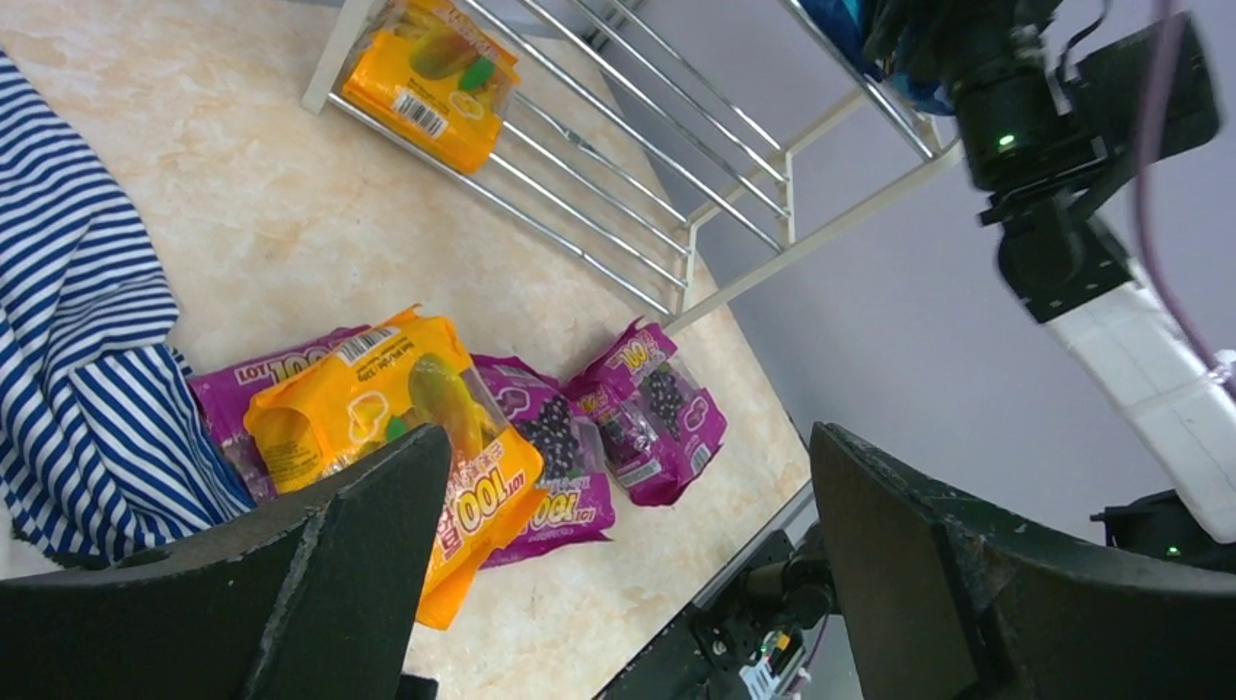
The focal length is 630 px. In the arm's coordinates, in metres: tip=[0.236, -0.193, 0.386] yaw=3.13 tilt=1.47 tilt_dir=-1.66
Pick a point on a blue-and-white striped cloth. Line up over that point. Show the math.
Blue-and-white striped cloth: at (117, 481)
Spot straight below the gripper: (267, 631)
Error right in the picture ≈ -0.106 m
Error up in the picture ≈ 0.063 m
Picture right, in the arm's axes = (cos(yaw), sin(yaw)) = (cos(3.13), sin(3.13)) = (-1.000, 0.012)
Picture up, in the arm's axes = (-sin(yaw), cos(yaw)) = (-0.012, -1.000)
Move = error right × picture right + error up × picture up = -0.106 × (-1.000, 0.012) + 0.063 × (-0.012, -1.000) = (0.105, -0.064) m
Goal = tip + move = (0.236, -0.193) + (0.105, -0.064) = (0.341, -0.257) m
Length of the move = √(0.105² + (-0.064)²) = 0.123 m
Lined up before the move (within 0.02 m)? 0.123 ≥ 0.02, so no
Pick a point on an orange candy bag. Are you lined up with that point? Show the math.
Orange candy bag: at (397, 379)
Spot straight below the gripper: (267, 631)
Error right in the picture ≈ 0.011 m
Error up in the picture ≈ 0.135 m
Picture right, in the arm's axes = (cos(yaw), sin(yaw)) = (cos(3.13), sin(3.13)) = (-1.000, 0.012)
Picture up, in the arm's axes = (-sin(yaw), cos(yaw)) = (-0.012, -1.000)
Move = error right × picture right + error up × picture up = 0.011 × (-1.000, 0.012) + 0.135 × (-0.012, -1.000) = (-0.013, -0.135) m
Goal = tip + move = (0.236, -0.193) + (-0.013, -0.135) = (0.223, -0.328) m
Length of the move = √((-0.013)² + (-0.135)²) = 0.136 m
Lined up (within 0.02 m)? 0.136 ≥ 0.02, so no
